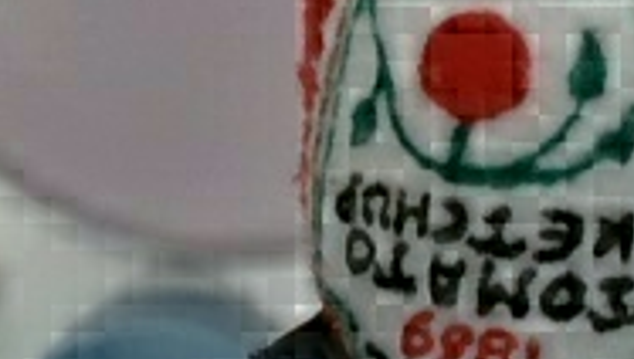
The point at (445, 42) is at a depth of 116 mm.
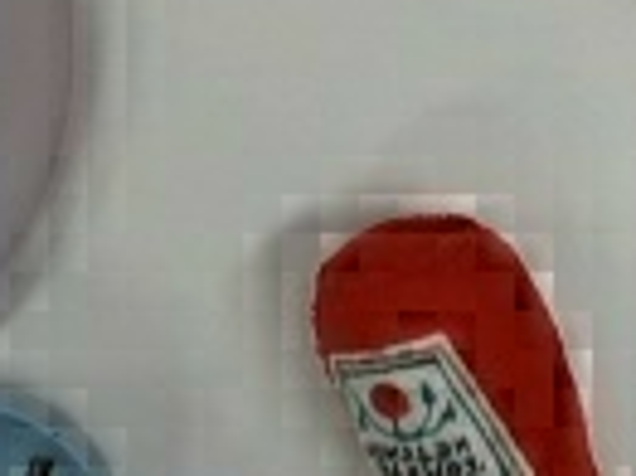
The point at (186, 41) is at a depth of 498 mm.
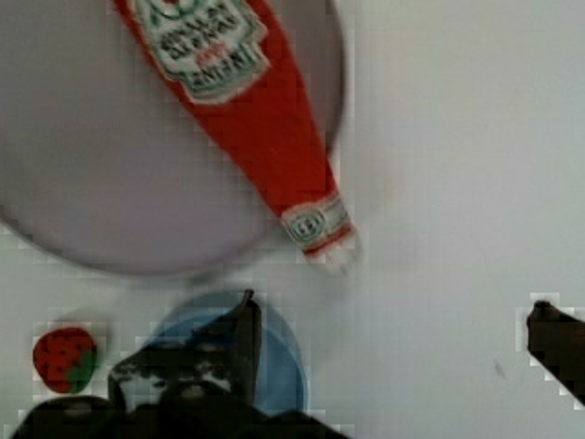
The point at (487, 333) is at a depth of 338 mm.
